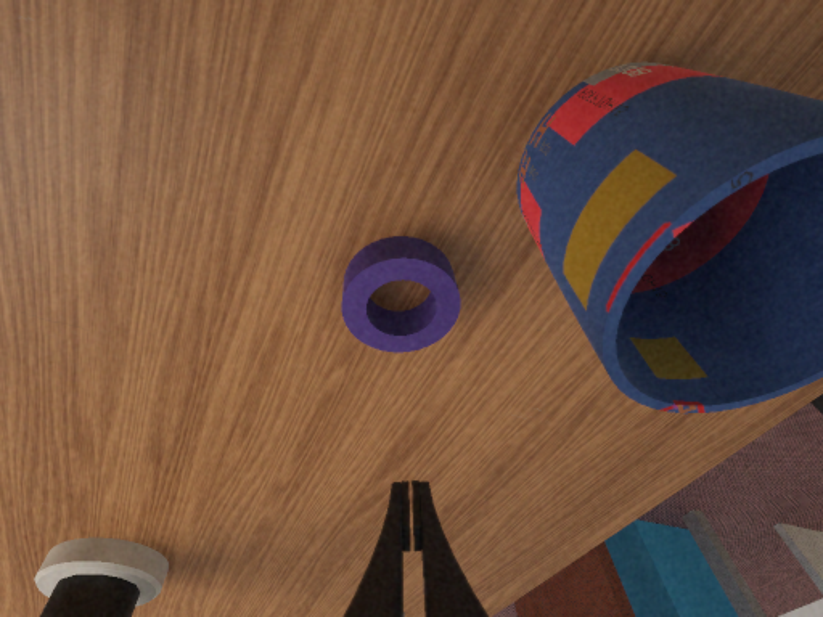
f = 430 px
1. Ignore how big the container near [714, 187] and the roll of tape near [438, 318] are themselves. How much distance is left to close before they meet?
4 centimetres.
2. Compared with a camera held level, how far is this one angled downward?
52°.
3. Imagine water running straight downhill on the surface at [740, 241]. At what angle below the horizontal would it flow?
88°.
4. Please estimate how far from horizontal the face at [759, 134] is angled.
90°.
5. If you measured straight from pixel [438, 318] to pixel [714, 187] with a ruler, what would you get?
13 centimetres.
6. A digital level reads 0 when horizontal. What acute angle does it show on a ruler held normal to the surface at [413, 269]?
89°.
